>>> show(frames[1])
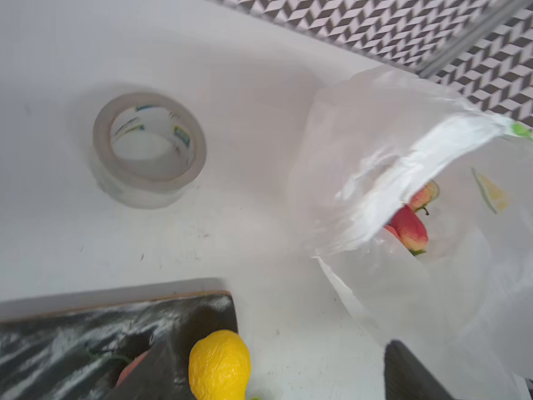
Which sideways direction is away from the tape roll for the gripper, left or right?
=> right
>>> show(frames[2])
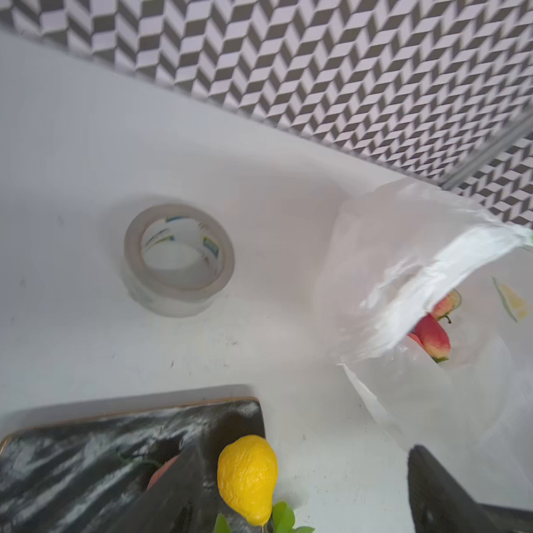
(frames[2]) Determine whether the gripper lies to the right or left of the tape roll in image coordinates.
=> right
